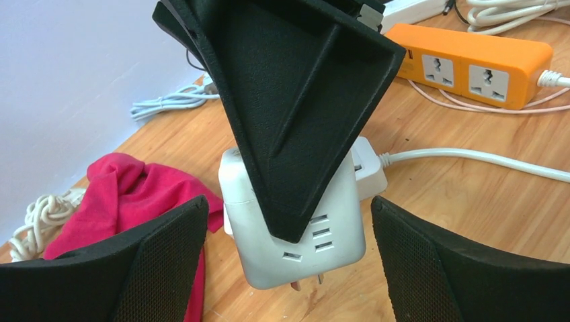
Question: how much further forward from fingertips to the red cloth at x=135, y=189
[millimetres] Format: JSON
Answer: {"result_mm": 105}

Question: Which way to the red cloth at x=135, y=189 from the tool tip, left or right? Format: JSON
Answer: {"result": "left"}

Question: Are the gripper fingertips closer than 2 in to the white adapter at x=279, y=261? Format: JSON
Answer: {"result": true}

